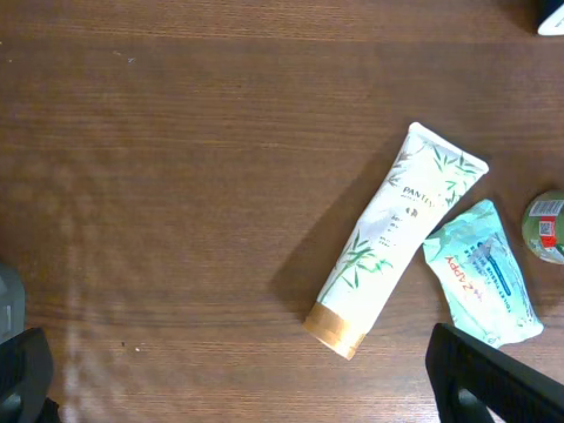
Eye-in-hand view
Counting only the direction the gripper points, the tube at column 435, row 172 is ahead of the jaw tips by 9.5 inches.
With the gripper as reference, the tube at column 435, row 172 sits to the right.
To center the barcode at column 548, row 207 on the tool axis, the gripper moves 10.3 inches right and 2.6 inches down.
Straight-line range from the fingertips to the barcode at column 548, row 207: 13.8 inches.
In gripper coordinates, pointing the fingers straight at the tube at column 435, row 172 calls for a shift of 6.6 inches right and 1.6 inches down.
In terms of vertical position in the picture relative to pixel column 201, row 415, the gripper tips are further up.
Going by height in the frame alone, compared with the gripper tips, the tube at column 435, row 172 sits higher.
